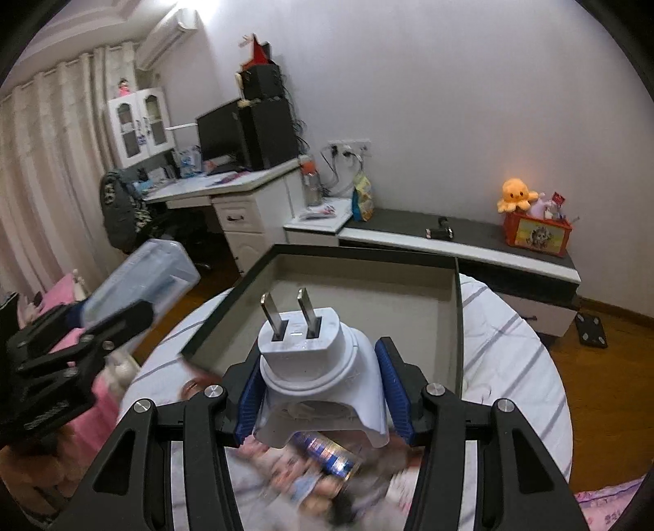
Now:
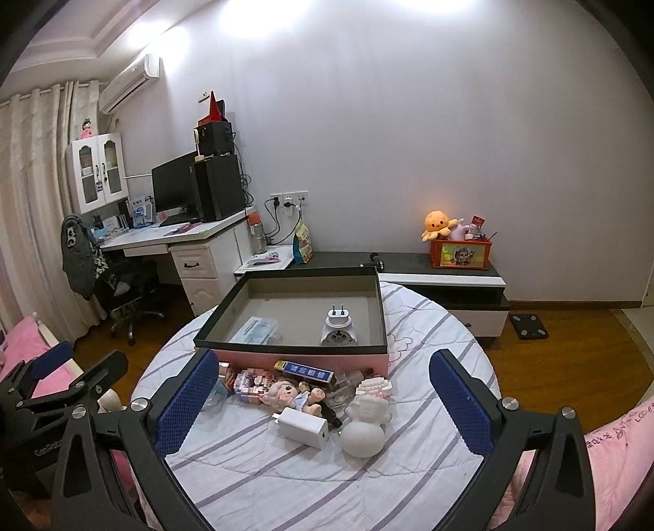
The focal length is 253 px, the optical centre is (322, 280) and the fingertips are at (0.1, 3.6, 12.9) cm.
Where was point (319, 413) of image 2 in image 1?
[325, 514]
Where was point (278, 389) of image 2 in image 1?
[275, 463]
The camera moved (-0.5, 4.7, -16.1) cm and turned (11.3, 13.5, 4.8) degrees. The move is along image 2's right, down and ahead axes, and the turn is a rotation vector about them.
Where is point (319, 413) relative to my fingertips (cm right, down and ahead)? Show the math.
In image 1: (325, 514)
Lens distortion: too large to triangulate
Estimated depth ≈ 25.3 cm
Right of the camera ≈ -0.3 cm
Down from the camera ≈ 14.8 cm
From the fingertips = (right, down, depth) − fingertips = (-0.3, 14.8, 25.3) − (0.1, 3.6, 12.9) = (-0.4, 11.2, 12.4) cm
Would the fingertips close on that exact spot? no
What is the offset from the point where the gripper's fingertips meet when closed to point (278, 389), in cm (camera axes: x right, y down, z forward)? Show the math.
In image 1: (275, 463)
Lens distortion: too large to triangulate
Estimated depth ≈ 28.3 cm
Right of the camera ≈ -5.3 cm
Down from the camera ≈ 13.2 cm
From the fingertips = (right, down, depth) − fingertips = (-5.3, 13.2, 28.3) − (0.1, 3.6, 12.9) = (-5.4, 9.6, 15.4) cm
Would the fingertips close on that exact spot? no
